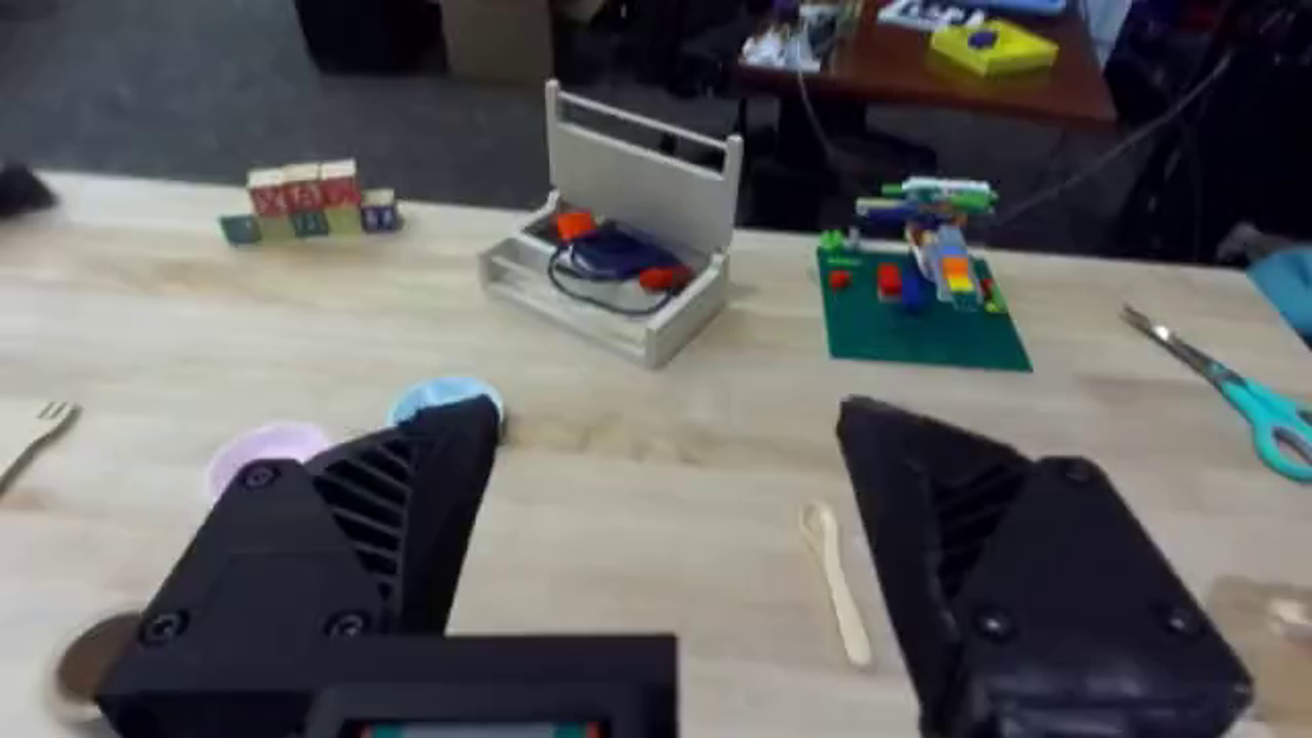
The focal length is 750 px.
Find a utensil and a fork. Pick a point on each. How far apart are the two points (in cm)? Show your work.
Utensil: at (816, 519), depth ~ 48.1 cm
Fork: at (25, 431), depth ~ 51.2 cm
Difference in the image plane ~ 53.8 cm
Depth difference = 51.2 - 48.1 = 3.1 cm
Distance = sqrt(difference in the image plane**2 + depth difference**2) = sqrt(53.8**2 + 3.1**2) = 53.9 cm
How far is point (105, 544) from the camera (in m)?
0.450
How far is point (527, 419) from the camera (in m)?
0.540
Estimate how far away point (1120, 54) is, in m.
3.257
